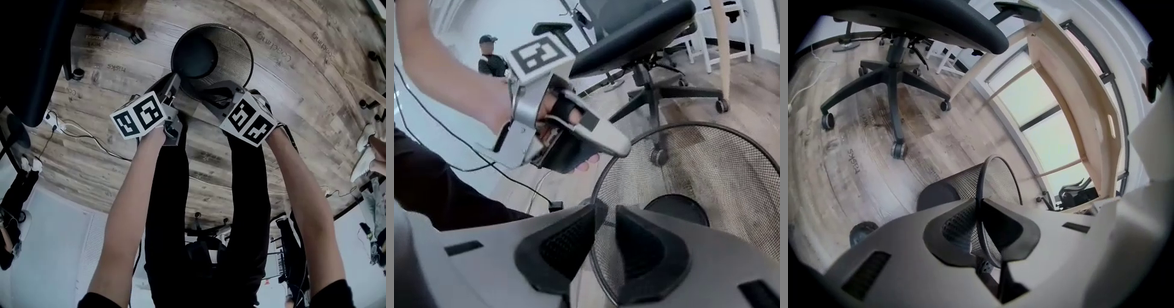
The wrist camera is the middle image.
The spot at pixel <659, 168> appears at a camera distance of 0.445 meters.
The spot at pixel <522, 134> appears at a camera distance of 0.132 meters.
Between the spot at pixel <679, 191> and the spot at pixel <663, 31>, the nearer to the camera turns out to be the spot at pixel <663, 31>.
